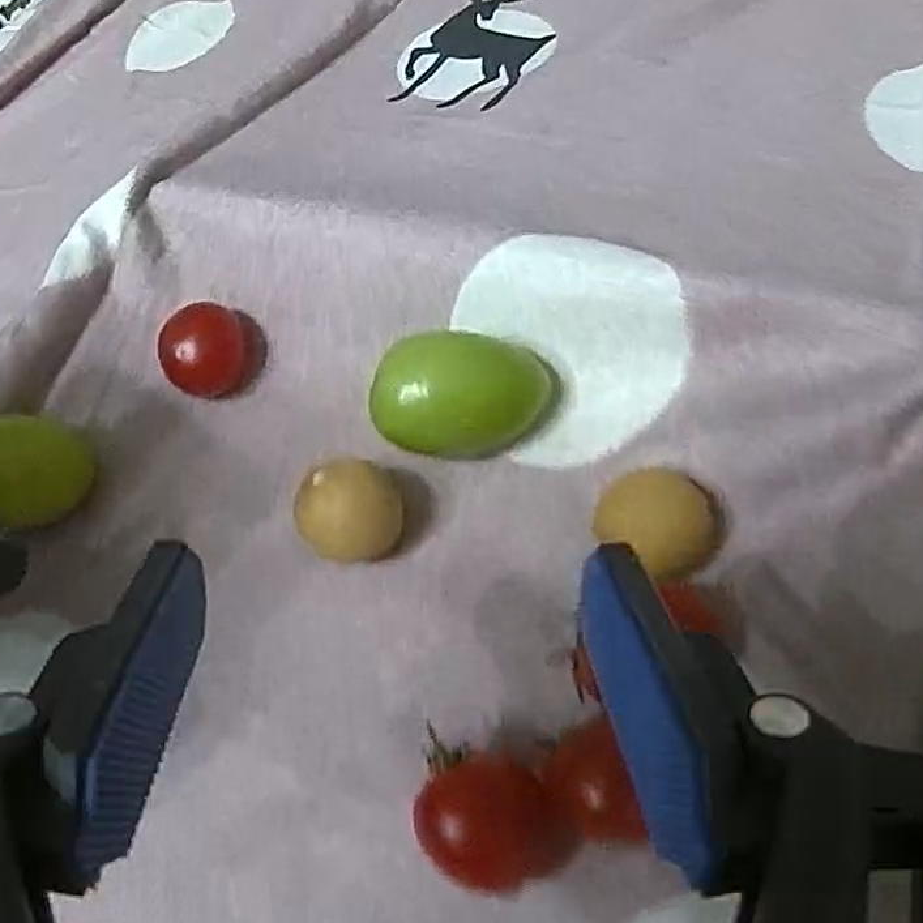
In the image, should the cloth near (719, 7) move up or down to reach the tan round fruit near (349, 503)? down
Is the tan round fruit near (349, 503) under 60 mm wide? Write 1 for yes and 0 for no. 1
Look at the tan round fruit near (349, 503). Is the cloth near (719, 7) farther from the camera than that, or closer? farther
Horizontally in the image, is the tan round fruit near (349, 503) on the left or the right of the cloth near (719, 7)? left
